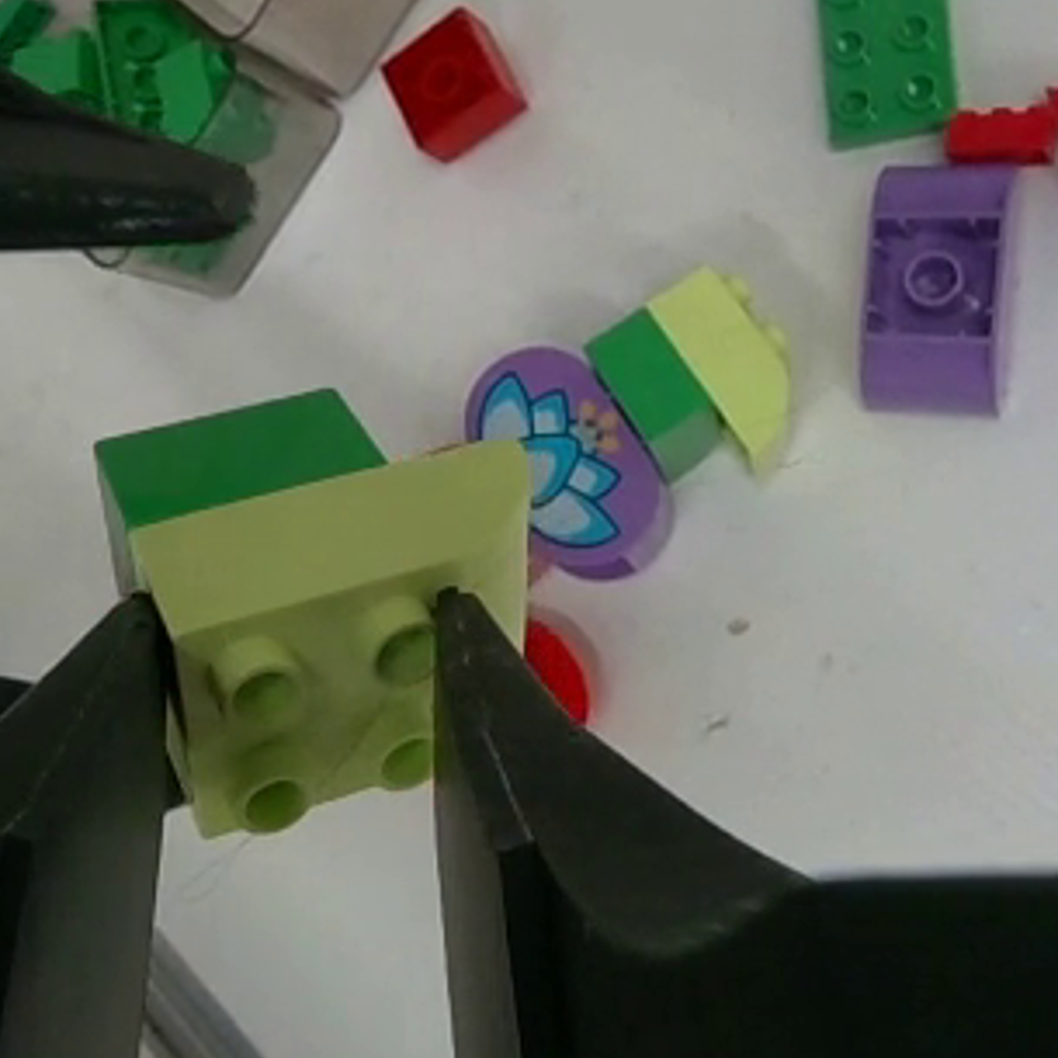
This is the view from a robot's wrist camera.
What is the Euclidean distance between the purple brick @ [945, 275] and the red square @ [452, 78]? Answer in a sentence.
Taking depth into account, the purple brick @ [945, 275] and the red square @ [452, 78] are 15 centimeters apart.
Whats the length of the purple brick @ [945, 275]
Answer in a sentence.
The longest visible dimension of the purple brick @ [945, 275] is 6 centimeters.
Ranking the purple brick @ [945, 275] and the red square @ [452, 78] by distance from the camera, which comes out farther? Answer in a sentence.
From the camera's viewpoint, the farther of the purple brick @ [945, 275] and the red square @ [452, 78] is the red square.
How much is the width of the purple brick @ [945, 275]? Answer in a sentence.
The purple brick @ [945, 275] measures 3 centimeters across.
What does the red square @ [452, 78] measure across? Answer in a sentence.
A gripper closing on the red square @ [452, 78] needs an opening of about 3 centimeters.
